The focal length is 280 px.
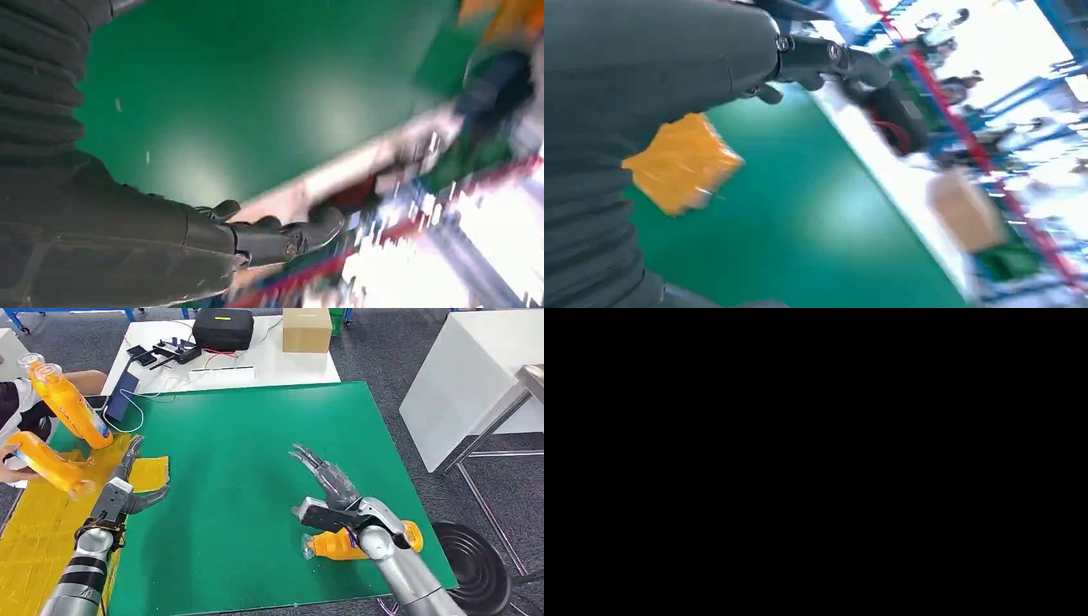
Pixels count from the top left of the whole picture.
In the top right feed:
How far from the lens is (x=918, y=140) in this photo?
2.911 ft

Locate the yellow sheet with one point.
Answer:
[682, 160]
